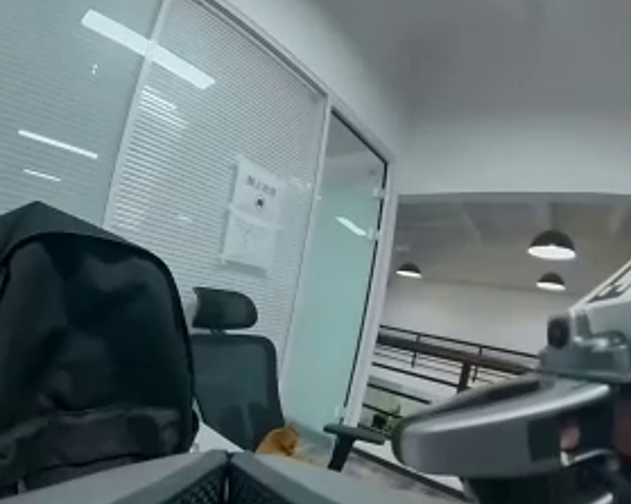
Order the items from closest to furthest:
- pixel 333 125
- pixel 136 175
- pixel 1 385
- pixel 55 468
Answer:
pixel 1 385, pixel 55 468, pixel 136 175, pixel 333 125

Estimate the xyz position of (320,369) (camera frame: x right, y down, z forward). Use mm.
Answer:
(49, 765, 2180)

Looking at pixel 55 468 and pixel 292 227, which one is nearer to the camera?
pixel 55 468

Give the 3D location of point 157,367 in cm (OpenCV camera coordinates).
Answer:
(-18.4, 13.8, 35.9)

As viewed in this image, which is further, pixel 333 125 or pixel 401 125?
pixel 401 125

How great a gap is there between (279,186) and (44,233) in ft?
4.774

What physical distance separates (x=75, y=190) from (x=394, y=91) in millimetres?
2621

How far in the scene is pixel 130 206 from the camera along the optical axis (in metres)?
1.049

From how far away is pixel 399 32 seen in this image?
283.4 cm

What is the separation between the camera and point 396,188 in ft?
9.323

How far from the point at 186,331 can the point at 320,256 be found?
1.713m

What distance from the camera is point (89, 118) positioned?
2.995ft

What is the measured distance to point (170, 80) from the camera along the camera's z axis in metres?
1.168

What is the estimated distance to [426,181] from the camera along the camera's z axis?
2773mm

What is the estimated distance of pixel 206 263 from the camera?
1.337 metres

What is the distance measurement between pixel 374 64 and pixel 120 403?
9.161 ft

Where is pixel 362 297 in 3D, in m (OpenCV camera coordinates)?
(0.356, 0.331, 2.574)

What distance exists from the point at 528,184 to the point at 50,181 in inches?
113.22

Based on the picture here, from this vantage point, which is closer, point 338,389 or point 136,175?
point 136,175

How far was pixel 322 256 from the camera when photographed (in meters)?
2.126

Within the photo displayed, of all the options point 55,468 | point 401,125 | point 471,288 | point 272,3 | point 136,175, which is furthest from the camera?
point 471,288

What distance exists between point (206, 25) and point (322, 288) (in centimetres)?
154.9

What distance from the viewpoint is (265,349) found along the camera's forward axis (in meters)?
1.422
